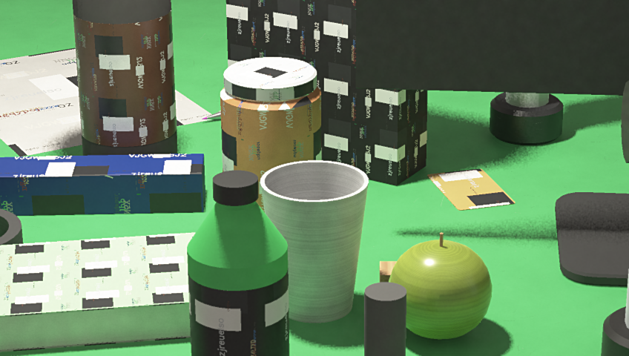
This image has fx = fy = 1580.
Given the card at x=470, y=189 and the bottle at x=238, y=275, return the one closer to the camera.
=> The bottle, I think.
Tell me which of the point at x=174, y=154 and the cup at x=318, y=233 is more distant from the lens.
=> The point at x=174, y=154 is farther.
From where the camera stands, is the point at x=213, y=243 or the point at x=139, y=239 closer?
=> Looks like the point at x=213, y=243.
